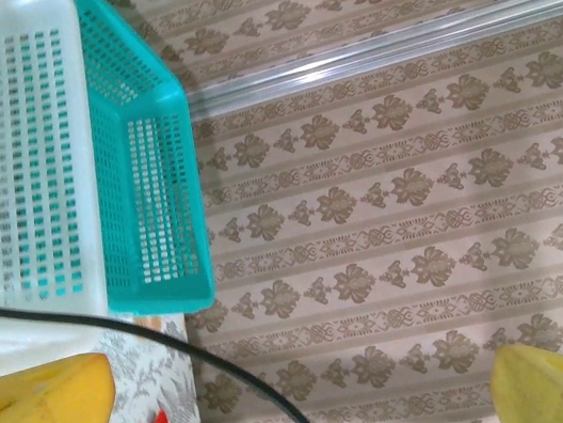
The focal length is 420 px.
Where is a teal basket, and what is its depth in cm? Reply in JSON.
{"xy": [156, 248], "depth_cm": 60.0}
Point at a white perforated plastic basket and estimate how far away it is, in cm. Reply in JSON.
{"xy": [26, 249], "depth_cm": 34.4}
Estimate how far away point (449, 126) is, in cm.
72.6
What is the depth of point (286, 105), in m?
0.793
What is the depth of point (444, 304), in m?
0.684
